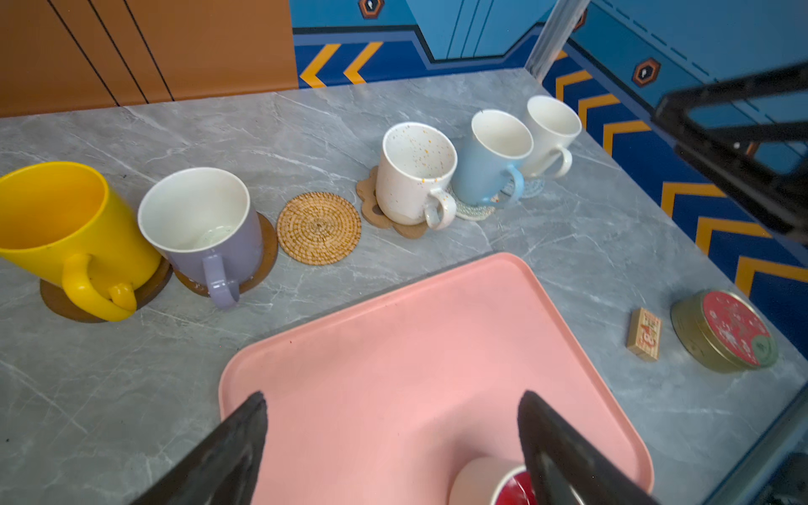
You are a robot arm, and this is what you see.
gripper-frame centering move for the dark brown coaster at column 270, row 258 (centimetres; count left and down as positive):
(+14.0, +7.1)
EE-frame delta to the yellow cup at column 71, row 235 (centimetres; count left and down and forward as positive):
(+23.3, -0.2, +13.0)
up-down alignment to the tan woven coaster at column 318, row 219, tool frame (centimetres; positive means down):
+5.0
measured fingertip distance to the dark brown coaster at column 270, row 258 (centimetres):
27.9
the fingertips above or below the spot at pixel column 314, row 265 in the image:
below
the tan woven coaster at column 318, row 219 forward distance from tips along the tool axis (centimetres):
29.1
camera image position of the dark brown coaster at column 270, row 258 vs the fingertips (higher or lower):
higher
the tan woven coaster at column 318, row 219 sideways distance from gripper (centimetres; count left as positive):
+9.6
